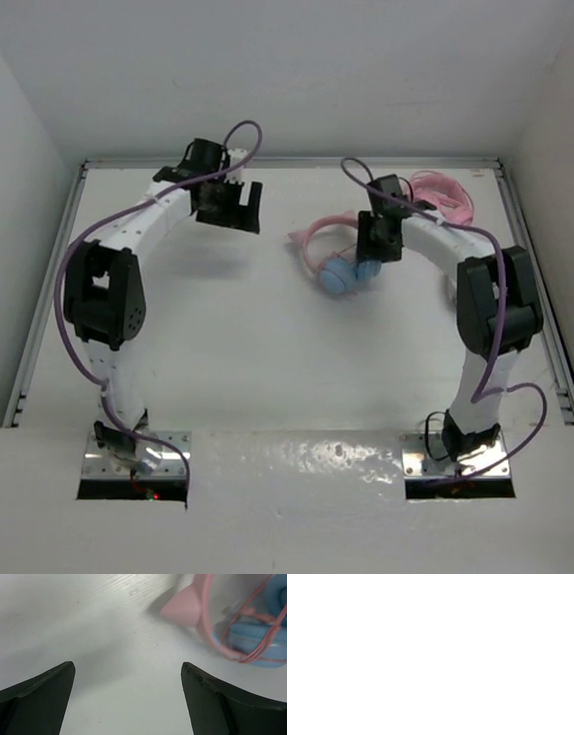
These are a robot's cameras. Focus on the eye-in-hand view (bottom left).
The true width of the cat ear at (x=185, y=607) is 3.9 cm.
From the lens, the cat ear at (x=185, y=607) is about 21.0 cm away.
